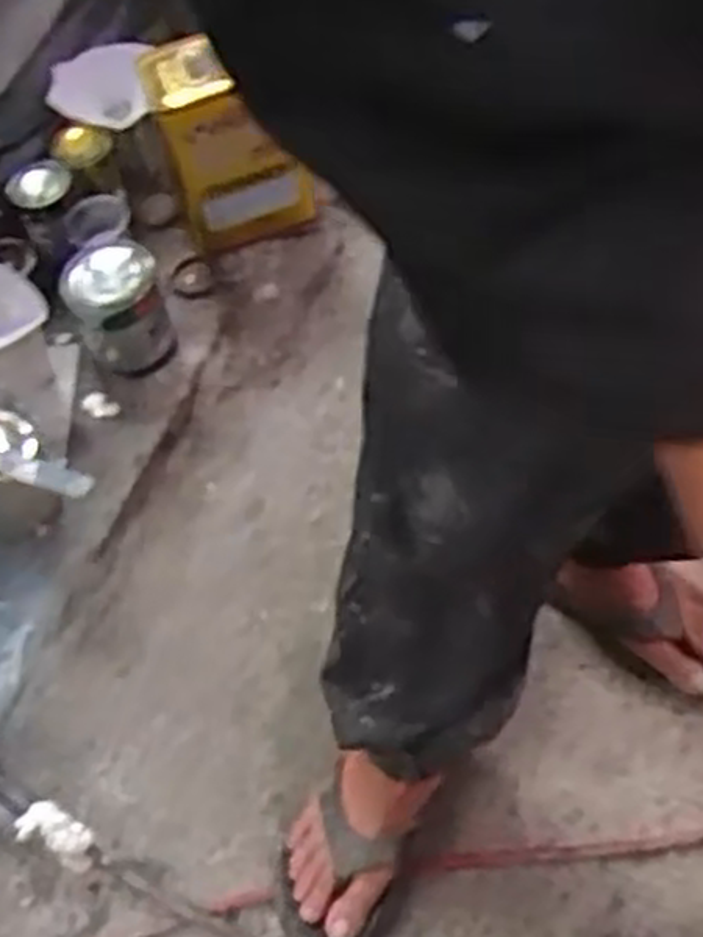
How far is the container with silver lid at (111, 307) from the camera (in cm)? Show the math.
Edges: (98, 245), (134, 376)
Actual size ≈ 15.3 cm
Size in the image = √((134 − 98)² + (376 − 245)²) = 136 px
Focal length ≈ 1210 px
Depth = focal length × actual size / size in the image = 1210 × 15.3 / 136 = 136.1 cm
